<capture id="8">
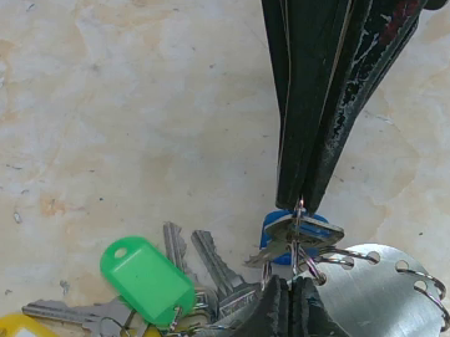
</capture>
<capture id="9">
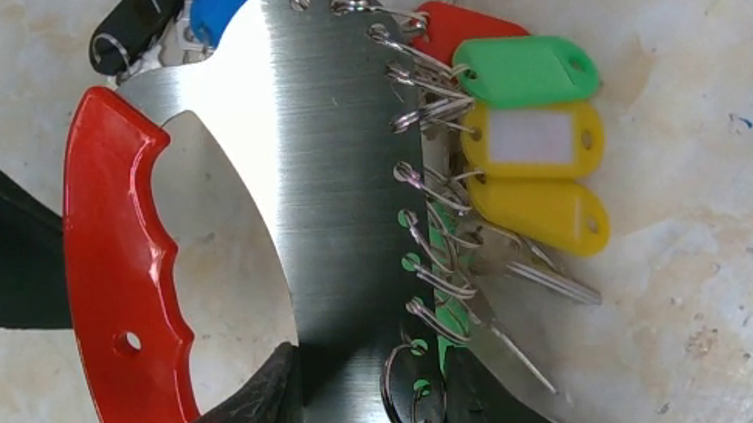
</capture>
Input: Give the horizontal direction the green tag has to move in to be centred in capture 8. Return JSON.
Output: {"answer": "right"}
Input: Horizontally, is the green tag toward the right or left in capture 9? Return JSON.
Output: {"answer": "right"}
